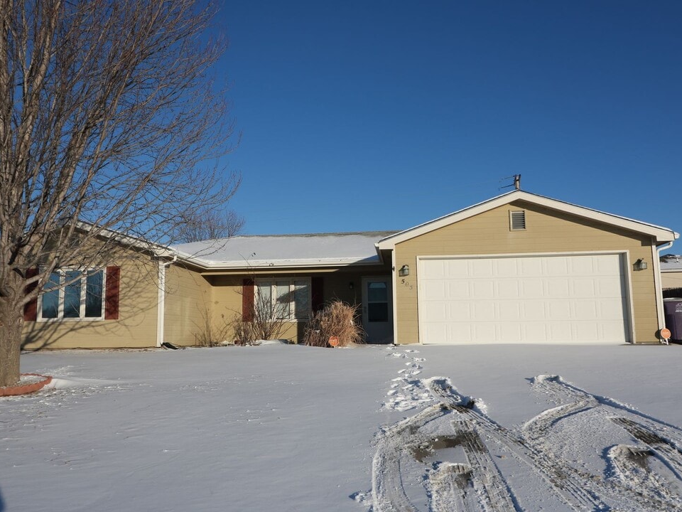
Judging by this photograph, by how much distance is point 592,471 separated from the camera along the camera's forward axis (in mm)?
3723

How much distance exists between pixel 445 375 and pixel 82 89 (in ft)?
19.3

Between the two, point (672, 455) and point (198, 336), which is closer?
point (672, 455)

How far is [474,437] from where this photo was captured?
4535mm

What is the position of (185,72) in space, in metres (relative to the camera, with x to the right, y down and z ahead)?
(-2.11, -2.50, 7.64)

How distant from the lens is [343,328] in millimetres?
12100

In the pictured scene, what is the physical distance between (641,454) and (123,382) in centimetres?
616

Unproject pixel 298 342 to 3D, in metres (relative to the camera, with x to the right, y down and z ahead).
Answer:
(-1.18, 2.38, 15.51)

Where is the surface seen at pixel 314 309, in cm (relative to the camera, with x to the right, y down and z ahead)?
(-73, 147, 1545)

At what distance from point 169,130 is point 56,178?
1573mm

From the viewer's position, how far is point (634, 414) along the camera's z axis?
5.03 metres

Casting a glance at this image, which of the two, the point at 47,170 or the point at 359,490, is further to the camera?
the point at 47,170

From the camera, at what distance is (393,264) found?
12.4 meters

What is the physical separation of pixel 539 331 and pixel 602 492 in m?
8.82

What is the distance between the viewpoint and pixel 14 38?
671 centimetres

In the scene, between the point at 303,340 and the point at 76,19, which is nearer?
the point at 76,19

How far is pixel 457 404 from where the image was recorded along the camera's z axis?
18.9 ft

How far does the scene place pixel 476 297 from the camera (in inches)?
477

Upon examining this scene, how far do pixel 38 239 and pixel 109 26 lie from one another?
2.80 metres

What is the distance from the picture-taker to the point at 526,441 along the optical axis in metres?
4.37

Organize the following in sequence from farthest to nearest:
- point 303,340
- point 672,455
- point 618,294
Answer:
point 303,340, point 618,294, point 672,455

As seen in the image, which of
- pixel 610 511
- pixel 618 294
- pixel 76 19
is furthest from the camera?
pixel 618 294

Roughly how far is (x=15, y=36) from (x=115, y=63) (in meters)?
1.16
